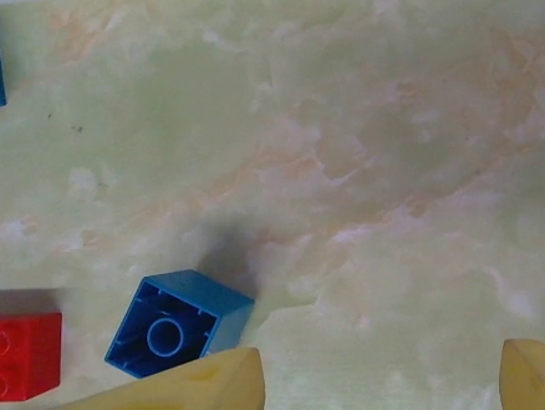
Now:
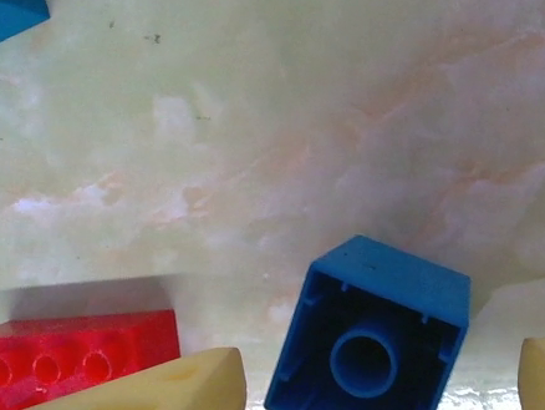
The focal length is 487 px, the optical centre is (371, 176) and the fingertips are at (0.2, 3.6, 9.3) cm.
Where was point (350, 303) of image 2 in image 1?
[163, 302]
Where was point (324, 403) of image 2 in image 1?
[147, 362]
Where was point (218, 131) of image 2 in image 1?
[112, 194]
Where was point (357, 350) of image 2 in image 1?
[163, 329]
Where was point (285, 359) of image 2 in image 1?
[121, 332]
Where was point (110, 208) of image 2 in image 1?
[26, 239]
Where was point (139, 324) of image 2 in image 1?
[35, 320]
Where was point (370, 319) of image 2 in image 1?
[172, 312]
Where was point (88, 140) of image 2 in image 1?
[19, 191]
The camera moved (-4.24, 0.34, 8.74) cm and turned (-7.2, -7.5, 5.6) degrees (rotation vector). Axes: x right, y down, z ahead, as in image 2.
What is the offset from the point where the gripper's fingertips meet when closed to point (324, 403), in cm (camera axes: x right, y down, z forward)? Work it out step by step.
Match in image 1: (147, 362)
Lens distortion: small
Corrected for the turn = (147, 362) rotated by (7.2, 7.5, -5.6) degrees = (242, 304)
Shift in y = 304 - 403 = -99 px
Pixels from centre = 304 - 176 = 128 px
Depth = (focal length * move down - pixels from centre * move ahead) / shift = (487 * 0.34 - 128 * 8.74) / (-99) = (165.58 - 1118.72) / (-99) = -953.14 / (-99) = 9.6 cm
Right of the camera = (x - centre x) * depth / focal length = (324 - 371) * 9.6 / 487 = -0.9 cm
Down from the camera = (y - centre y) * depth / focal length = (403 - 176) * 9.6 / 487 = 4.5 cm
Offset = (right, down, depth) - fingertips = (-0.9, 4.5, 9.6) - (0.2, 3.6, 9.3) = (-1.1, 0.9, 0.3) cm
Between the fingers? yes
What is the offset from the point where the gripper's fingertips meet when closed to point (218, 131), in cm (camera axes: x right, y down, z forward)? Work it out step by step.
Match in image 1: (112, 194)
Lens distortion: small, but there's too little parallax to triangulate reliably
Estimated depth ~ 14.2 cm
Right of the camera = (x - centre x) * depth / focal length = (218 - 371) * 14.2 / 487 = -4.5 cm
Down from the camera = (y - centre y) * depth / focal length = (131 - 176) * 14.2 / 487 = -1.3 cm
Offset = (right, down, depth) - fingertips = (-4.5, -1.3, 14.2) - (0.2, 3.6, 9.3) = (-4.7, -4.9, 4.9) cm
Between the fingers? no
